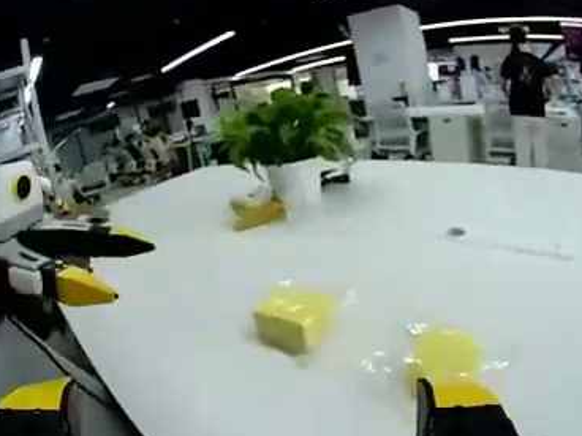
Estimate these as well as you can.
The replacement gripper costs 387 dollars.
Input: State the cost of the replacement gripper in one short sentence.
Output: The replacement gripper costs 387 dollars.
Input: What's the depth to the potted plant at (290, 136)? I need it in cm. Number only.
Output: 74.0
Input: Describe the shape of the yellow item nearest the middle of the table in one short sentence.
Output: It is a blocky, box-like shape.
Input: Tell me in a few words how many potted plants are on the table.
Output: One potted plant
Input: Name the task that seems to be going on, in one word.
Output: Sorting
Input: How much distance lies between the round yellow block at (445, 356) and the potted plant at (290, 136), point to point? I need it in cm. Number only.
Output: 57.7
